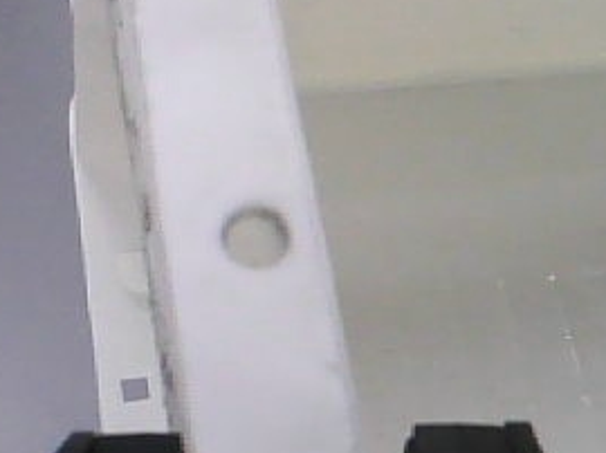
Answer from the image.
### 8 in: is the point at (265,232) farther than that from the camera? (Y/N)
N.

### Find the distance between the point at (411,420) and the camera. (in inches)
12.8 in.

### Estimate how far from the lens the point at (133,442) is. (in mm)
104 mm.

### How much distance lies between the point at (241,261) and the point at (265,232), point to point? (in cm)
0.4 cm.

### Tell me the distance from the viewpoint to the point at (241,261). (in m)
0.109 m.

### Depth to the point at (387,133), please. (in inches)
14.4 in.

